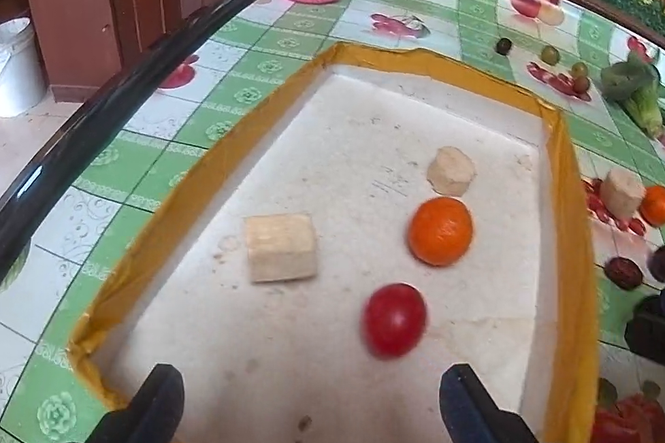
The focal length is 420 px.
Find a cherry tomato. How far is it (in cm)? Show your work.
Position in the image: (393, 316)
Opposite edges: (394, 284), (394, 357)
Apparent size = 357 - 284 = 73 px
Actual size ≈ 3.1 cm
Distance from the camera = focal length · actual size / apparent size = 420 · 3.1 / 73 = 17.8 cm
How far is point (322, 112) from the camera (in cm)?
28.4
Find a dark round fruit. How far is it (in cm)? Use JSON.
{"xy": [621, 270], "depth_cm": 21.8}
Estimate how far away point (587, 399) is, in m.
0.13
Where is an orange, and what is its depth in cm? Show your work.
Position in the image: (439, 233)
Opposite edges: (427, 263), (454, 198)
Apparent size = √((454 - 427)² + (263 - 198)²) = 70 px
Actual size ≈ 3.6 cm
Distance from the camera = focal length · actual size / apparent size = 420 · 3.6 / 70 = 21.6 cm
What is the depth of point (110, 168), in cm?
23.9
